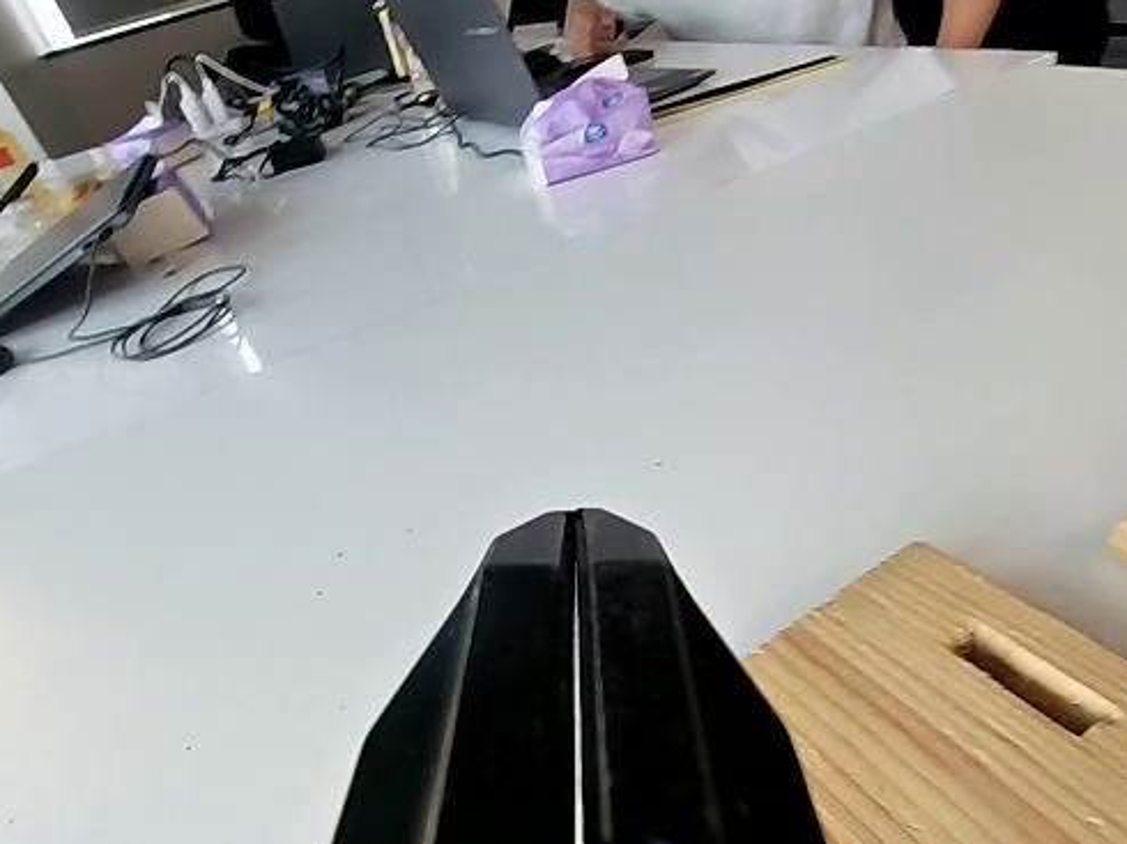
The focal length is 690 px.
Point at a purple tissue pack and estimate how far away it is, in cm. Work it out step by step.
Location: (589, 116)
Endpoints: (520, 142), (647, 101)
Apparent size = √((647 − 520)² + (142 − 101)²) = 133 px
Physical size ≈ 12.5 cm
Depth = focal length × physical size / apparent size = 690 × 12.5 / 133 = 64.8 cm
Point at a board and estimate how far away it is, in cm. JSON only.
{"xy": [990, 803], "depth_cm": 15.9}
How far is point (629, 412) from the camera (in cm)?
35.1
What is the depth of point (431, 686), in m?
0.068
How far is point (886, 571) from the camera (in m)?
0.214
